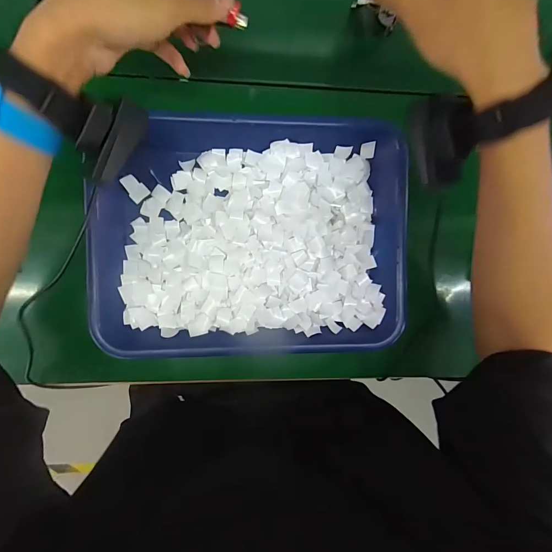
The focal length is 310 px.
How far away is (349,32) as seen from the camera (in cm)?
41.4

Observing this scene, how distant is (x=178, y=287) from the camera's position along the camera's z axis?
1.112 ft

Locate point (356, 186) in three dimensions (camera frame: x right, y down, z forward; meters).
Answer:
(0.093, -0.103, 0.367)

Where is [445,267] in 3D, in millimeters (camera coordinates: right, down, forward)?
(215, -10, 404)

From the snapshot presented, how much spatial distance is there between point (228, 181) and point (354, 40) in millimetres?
257

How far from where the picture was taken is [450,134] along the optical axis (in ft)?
0.796

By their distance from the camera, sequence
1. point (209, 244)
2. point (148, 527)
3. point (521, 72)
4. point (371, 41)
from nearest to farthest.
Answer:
point (521, 72) → point (148, 527) → point (209, 244) → point (371, 41)

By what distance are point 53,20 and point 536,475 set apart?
1.442 feet

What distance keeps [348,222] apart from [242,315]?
16.3 cm

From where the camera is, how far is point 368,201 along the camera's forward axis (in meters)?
0.372

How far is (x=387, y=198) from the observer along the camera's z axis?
14.11 inches

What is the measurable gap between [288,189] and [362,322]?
17.5cm

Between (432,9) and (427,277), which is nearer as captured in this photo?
(432,9)

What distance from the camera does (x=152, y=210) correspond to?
34.4 centimetres

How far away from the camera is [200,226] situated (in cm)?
34.4

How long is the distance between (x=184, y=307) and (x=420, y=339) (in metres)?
0.327

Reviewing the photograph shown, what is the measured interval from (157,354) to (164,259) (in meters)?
0.104

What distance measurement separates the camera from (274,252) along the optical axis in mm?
351

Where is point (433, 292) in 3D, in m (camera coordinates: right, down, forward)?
(0.211, 0.023, 0.426)

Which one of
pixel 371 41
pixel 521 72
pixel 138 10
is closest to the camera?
pixel 521 72

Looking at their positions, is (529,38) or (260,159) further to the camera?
(260,159)

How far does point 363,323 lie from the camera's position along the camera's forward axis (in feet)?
1.190

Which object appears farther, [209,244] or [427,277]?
[427,277]
